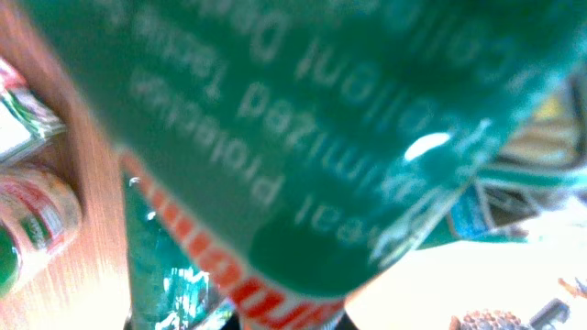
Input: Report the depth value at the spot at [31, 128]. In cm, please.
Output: ~19.4 cm
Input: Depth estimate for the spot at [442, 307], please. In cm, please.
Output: ~28.4 cm
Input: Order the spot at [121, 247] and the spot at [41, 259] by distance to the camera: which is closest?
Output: the spot at [41, 259]
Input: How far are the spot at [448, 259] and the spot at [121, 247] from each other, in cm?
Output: ~28.2 cm
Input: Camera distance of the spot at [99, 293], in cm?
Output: ~24.7 cm
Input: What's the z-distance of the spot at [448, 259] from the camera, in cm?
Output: ~27.0 cm
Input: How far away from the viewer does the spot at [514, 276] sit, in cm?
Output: ~27.9 cm
